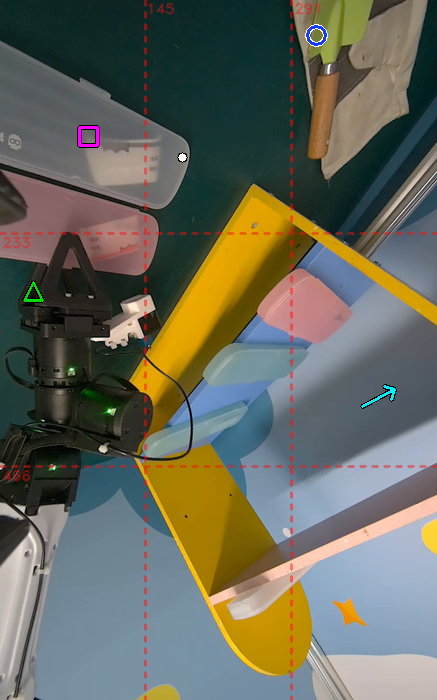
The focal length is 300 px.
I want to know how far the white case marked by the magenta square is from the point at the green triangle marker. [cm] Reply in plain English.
15 cm
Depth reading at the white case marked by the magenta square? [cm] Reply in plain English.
Estimated at 28 cm.
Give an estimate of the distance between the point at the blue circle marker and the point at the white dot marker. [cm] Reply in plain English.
Roughly 16 cm.
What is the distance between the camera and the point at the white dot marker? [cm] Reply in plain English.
Close to 34 cm.
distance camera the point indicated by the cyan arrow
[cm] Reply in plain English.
It's about 58 cm away.
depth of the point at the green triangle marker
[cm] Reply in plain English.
Its depth is about 27 cm.
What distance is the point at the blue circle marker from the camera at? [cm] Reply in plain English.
Depth: 32 cm.
